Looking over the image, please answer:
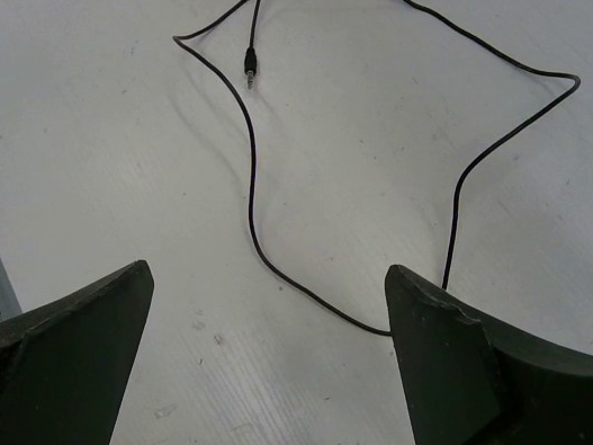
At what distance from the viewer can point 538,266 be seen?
0.244 metres

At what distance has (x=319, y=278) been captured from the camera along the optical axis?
26.0 cm

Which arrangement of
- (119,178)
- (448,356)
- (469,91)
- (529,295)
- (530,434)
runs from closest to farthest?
1. (530,434)
2. (448,356)
3. (529,295)
4. (469,91)
5. (119,178)

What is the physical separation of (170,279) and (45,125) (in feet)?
0.519

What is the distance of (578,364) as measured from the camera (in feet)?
0.231

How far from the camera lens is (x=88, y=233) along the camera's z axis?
29.2cm

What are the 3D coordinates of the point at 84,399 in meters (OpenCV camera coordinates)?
(-0.049, 0.041, 0.100)

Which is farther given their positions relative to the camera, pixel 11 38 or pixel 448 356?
pixel 11 38

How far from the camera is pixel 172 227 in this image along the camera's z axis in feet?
0.929

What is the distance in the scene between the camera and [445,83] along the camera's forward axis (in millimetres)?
278

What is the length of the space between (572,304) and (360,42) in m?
0.203

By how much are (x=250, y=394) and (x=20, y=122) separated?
0.262 m

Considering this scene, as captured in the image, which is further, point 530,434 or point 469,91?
point 469,91

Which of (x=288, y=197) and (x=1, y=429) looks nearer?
(x=1, y=429)

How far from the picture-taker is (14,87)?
1.094ft

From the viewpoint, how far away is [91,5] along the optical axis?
1.118 ft

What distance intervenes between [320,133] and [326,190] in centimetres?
3.9

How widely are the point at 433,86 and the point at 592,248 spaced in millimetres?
130

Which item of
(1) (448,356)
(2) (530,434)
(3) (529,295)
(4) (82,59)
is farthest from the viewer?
(4) (82,59)

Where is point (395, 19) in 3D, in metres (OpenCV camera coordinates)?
(0.066, -0.135, 0.295)

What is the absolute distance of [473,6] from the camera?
11.33 inches

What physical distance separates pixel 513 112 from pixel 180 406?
26.4 centimetres

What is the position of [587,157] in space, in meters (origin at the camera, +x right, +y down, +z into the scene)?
(0.167, -0.037, 0.254)
